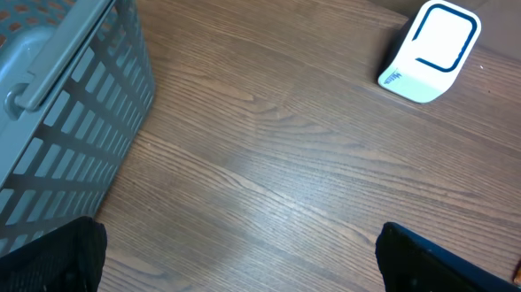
Q: Q: in the end effector's frame, how should the end effector translate to align with the grey slatted basket @ column 55, row 83?
A: 10.3 cm left / 2.7 cm up.
Q: I need the approach-axis distance from the fingertips to the grey slatted basket @ column 55, row 83.
A: Approximately 8.7 cm.
Q: left or right of the jaws: the white barcode scanner @ column 421, row 72
A: Right.
Q: The white barcode scanner @ column 421, row 72 — how far ahead of the fingertips along the approach axis?
A: Approximately 33.8 cm.
